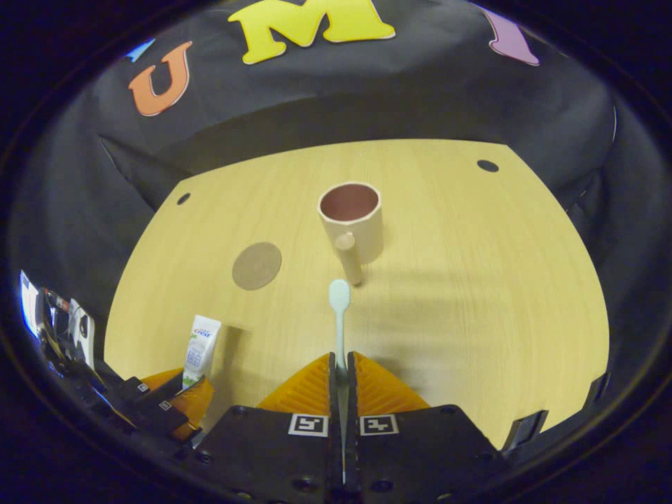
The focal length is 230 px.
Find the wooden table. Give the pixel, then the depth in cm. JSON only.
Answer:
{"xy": [491, 280], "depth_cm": 24.3}

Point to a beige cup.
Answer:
(351, 220)

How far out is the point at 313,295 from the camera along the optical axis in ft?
0.941

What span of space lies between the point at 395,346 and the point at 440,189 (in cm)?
30.7

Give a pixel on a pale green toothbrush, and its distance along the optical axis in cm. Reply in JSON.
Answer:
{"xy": [339, 308], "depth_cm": 14.7}

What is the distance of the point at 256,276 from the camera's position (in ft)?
1.072

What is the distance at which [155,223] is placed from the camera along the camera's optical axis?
1.787 ft

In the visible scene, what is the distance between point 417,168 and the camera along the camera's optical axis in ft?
1.383

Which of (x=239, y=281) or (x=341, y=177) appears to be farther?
(x=341, y=177)

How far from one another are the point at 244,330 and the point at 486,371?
30.2 cm

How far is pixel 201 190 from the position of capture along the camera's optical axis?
576 mm

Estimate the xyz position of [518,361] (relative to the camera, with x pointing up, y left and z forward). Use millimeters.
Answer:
(-133, -208, 170)

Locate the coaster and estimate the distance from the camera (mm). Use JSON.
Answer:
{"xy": [257, 265], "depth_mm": 339}

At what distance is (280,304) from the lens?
0.943 ft

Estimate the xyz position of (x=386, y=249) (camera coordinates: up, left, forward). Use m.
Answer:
(0.005, -0.069, 0.308)

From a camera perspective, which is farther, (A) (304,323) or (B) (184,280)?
(B) (184,280)

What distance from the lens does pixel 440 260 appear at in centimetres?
27.8

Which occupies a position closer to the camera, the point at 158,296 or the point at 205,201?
the point at 158,296

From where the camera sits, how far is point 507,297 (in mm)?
223

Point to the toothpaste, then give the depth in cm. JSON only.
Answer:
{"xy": [202, 350], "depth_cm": 19.3}

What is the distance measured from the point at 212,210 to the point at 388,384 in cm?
54.0
